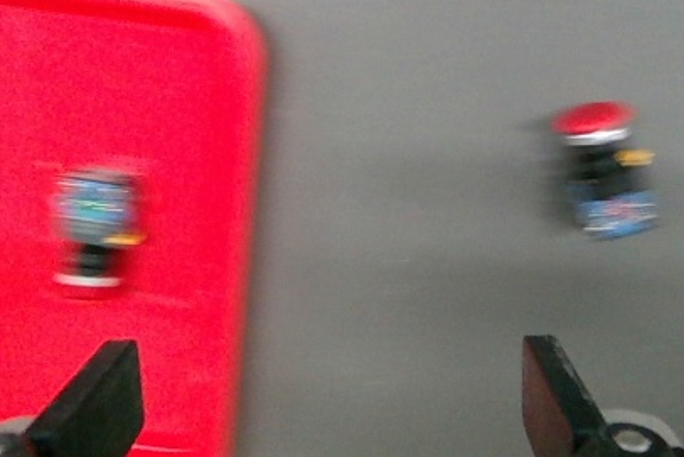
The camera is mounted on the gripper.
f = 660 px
<question>Point to a red button.</question>
<answer><95, 221></answer>
